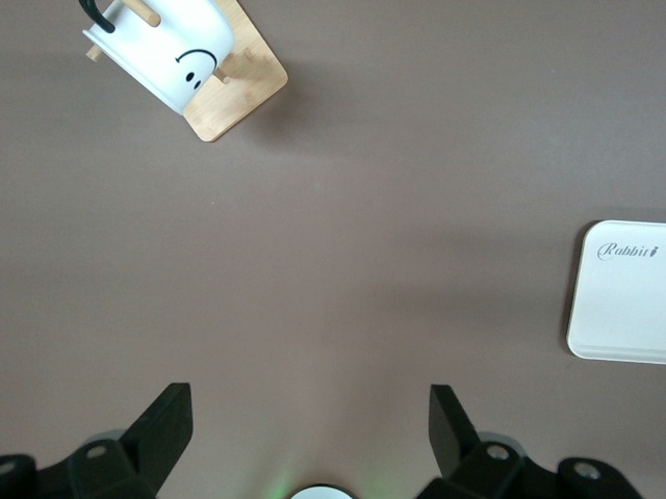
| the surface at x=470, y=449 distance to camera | 4.4 inches |
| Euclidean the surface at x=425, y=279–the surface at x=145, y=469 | 21.8 inches |
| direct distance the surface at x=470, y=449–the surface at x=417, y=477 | 26.8 inches |
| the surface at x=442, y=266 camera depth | 24.8 inches |
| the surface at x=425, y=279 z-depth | 25.0 inches |
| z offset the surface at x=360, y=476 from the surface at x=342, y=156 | 3.7 inches |
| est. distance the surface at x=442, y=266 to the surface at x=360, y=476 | 15.6 inches |
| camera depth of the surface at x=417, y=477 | 27.4 inches |
